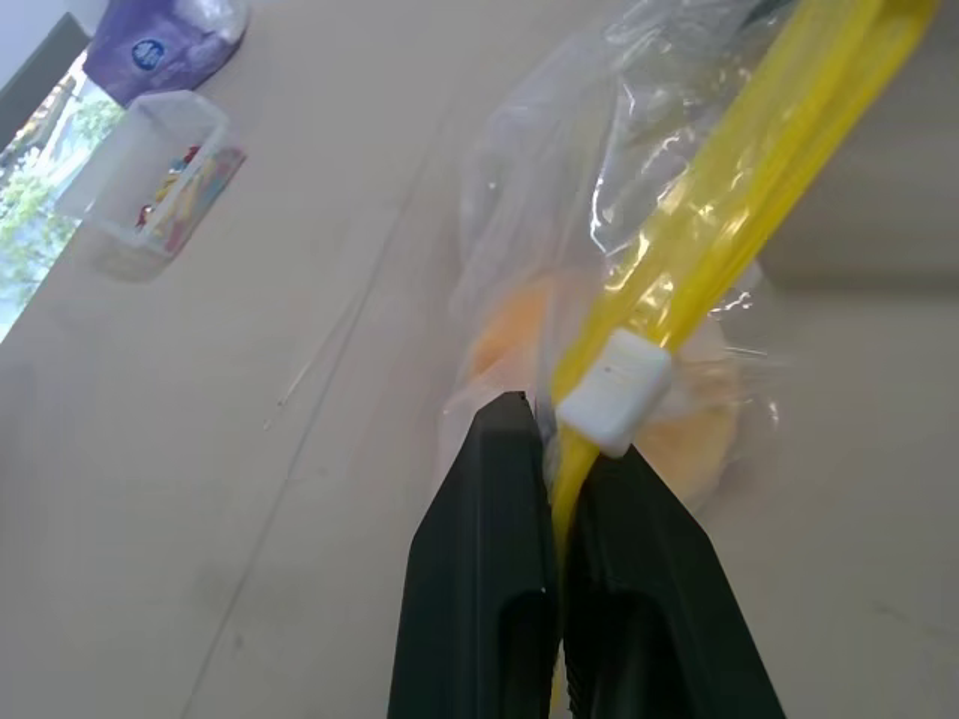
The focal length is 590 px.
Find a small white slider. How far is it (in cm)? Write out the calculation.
Pixel: (612, 394)
Endpoints: (585, 438), (651, 343)
Apparent size = √((651 - 585)² + (438 - 343)²) = 116 px
Actual size ≈ 1.3 cm
Distance = focal length × actual size / apparent size = 590 × 1.3 / 116 = 6.6 cm
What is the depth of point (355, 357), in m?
0.23
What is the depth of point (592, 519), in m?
0.06
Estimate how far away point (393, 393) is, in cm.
21.3
